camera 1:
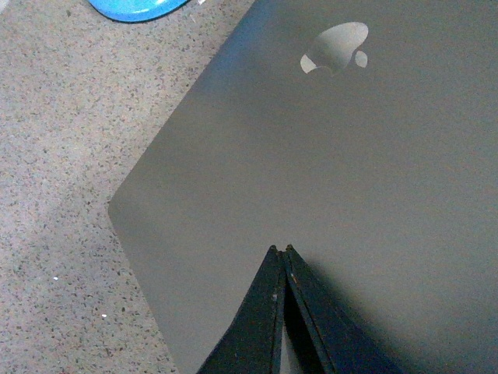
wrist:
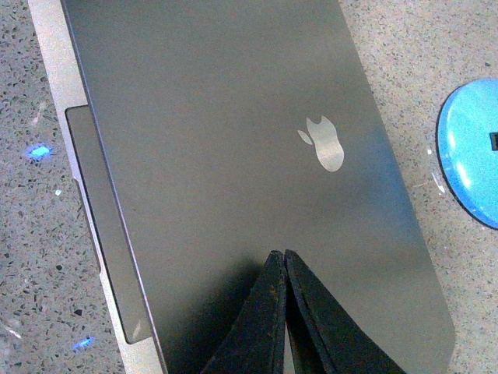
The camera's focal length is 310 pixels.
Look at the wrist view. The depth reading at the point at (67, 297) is 16.1 centimeters.
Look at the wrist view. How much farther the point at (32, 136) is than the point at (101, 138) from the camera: 8.7 centimeters.
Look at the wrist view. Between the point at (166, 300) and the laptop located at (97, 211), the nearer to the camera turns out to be the point at (166, 300).
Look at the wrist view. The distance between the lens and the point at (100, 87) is 8.5 centimeters.
